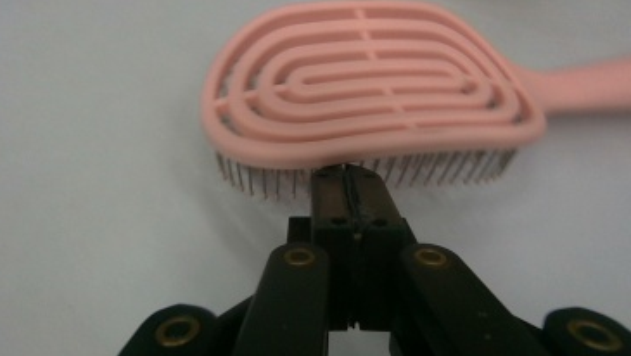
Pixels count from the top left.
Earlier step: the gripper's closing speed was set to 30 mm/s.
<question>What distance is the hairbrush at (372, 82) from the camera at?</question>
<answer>10.3 cm.</answer>
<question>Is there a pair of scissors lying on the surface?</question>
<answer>No, there are no scissors in view.</answer>
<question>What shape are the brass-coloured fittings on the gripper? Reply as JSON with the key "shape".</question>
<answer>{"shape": "round"}</answer>
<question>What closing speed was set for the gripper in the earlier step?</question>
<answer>30 mm/s</answer>
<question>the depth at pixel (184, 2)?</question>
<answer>17.0 cm.</answer>
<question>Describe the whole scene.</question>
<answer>A pink hairbrush with an openwork back rests bristles-down on a plain, pale surface, its handle extending to the right. A black robotic gripper reaches in from the bottom of the view, with its jaws close to the brush's bristles.</answer>
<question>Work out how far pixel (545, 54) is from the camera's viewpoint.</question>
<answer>18.4 cm.</answer>
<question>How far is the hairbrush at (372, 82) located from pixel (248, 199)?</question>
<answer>6.1 cm.</answer>
